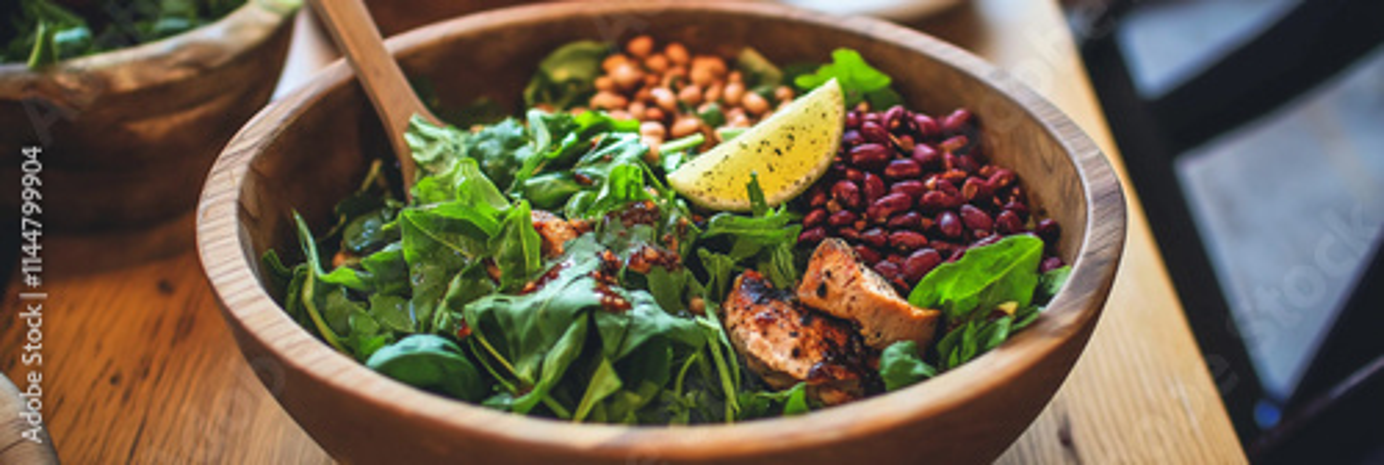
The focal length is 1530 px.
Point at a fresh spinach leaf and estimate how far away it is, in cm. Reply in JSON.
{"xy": [984, 278], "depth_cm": 45.5}
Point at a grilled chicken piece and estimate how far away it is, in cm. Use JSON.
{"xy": [862, 297], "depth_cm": 44.7}
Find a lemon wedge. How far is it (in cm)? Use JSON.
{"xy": [768, 156], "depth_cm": 52.2}
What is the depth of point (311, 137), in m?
0.521
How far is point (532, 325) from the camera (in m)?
0.429
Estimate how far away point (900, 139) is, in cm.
53.5
